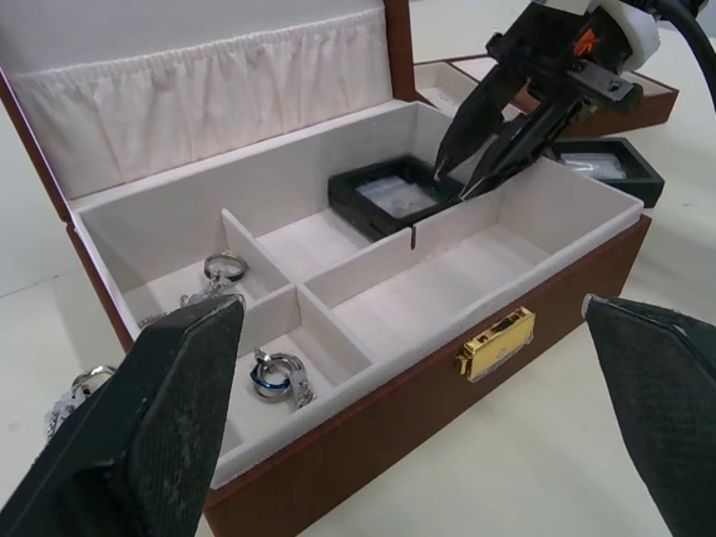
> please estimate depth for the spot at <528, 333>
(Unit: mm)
Its depth is about 194mm.
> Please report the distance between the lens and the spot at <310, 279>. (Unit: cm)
Close to 24.2cm.
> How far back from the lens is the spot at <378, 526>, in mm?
That's 177mm.
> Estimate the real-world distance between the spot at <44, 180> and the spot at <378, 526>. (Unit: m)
Just about 0.211m.
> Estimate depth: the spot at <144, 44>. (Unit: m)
Estimated at 0.253m.
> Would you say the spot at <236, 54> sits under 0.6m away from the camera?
yes
